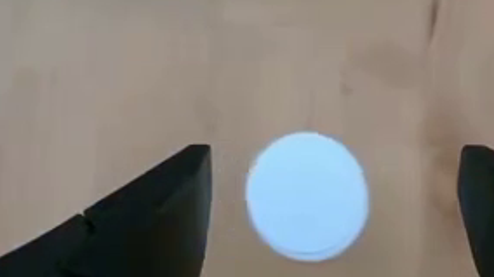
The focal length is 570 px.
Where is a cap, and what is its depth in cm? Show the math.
Location: (307, 183)
Edges: (307, 133), (307, 260)
Apparent size = 260 - 133 = 127 px
Real size ≈ 3.7 cm
Distance from the camera = focal length · real size / apparent size = 570 · 3.7 / 127 = 16.6 cm
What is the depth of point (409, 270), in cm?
22.3
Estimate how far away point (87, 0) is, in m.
0.27
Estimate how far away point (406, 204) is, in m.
0.23
